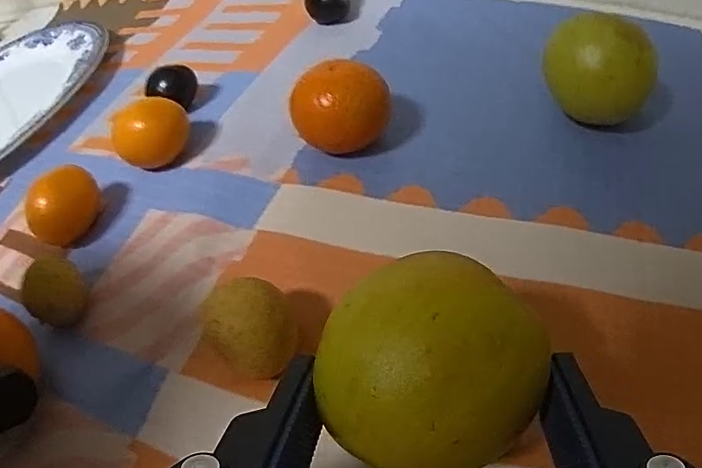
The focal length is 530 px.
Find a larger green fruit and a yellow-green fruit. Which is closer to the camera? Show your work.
Larger green fruit: at (598, 57), depth ≈ 19.2 cm
Yellow-green fruit: at (430, 369), depth ≈ 9.0 cm
Compare the depths: 9.0 < 19.2
Answer: yellow-green fruit
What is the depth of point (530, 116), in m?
0.227
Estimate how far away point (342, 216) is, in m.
0.190
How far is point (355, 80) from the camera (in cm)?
19.5
